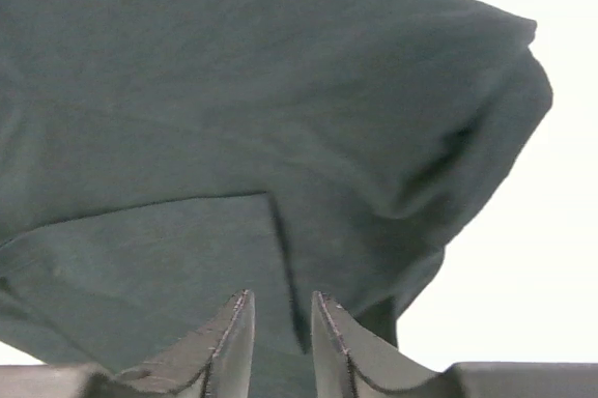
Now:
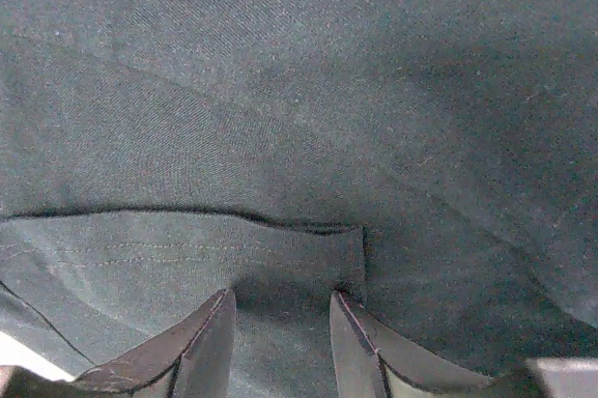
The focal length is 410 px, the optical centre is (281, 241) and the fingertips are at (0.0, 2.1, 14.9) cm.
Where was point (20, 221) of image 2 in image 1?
[44, 228]
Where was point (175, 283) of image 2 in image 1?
[158, 258]
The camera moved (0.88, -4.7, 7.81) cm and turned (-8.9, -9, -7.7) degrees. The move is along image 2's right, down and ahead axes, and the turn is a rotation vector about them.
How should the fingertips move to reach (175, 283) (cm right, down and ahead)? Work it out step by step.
Same point in image 1: (158, 258)
Lens distortion: small
With the camera's turn undone = (158, 258) rotated by (8.9, 9, 7.7) degrees = (228, 183)
Shift in y = 183 − 283 = -100 px
Pixels from centre = 183 − 241 = -58 px
Depth = (focal length × move down − pixels from centre × move ahead) / shift = (410 × (-4.7) − (-58) × 7.81) / (-100) = (-1927 − (-452.98)) / (-100) = -1474.02 / (-100) = 14.7 cm
Right of the camera = (x − centre x) × depth / focal length = (175 − 281) × 14.7 / 410 = -3.8 cm
Down from the camera = (y − centre y) × depth / focal length = (283 − 241) × 14.7 / 410 = 1.5 cm
Offset = (right, down, depth) − fingertips = (-3.8, 1.5, 14.7) − (0.0, 2.1, 14.9) = (-3.8, -0.6, -0.2) cm
Would closing now pinch that exact spot? maybe
